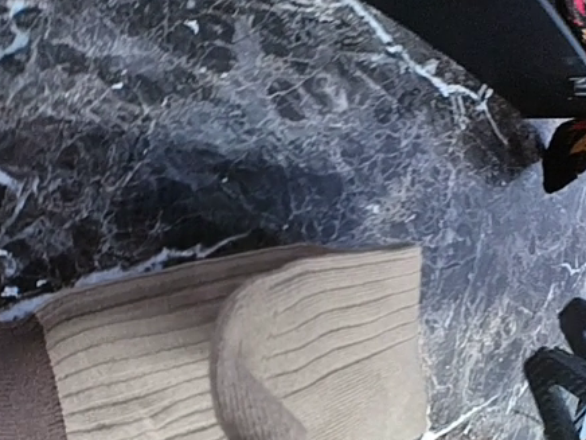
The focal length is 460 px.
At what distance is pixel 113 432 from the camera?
136 millimetres

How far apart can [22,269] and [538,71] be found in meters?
0.267

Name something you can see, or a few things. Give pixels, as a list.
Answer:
- tan sock (308, 372)

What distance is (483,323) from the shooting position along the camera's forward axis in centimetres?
29.6

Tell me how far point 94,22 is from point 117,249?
0.074 m

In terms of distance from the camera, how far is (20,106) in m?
0.117

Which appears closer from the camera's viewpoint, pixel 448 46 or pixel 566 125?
pixel 448 46

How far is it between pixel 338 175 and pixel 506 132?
0.553 feet

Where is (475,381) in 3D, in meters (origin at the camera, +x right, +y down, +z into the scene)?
(0.131, 0.114, 0.299)

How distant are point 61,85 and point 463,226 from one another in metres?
0.228

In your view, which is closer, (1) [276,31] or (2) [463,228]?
(1) [276,31]

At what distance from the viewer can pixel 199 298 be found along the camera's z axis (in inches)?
6.02

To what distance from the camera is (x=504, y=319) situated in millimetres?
320

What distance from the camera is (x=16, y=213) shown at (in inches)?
4.70

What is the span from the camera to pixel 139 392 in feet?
0.462

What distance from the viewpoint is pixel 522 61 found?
22.4 cm

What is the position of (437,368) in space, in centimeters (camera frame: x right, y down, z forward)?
(8.9, 8.9, 26.4)

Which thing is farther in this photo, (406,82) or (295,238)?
(406,82)
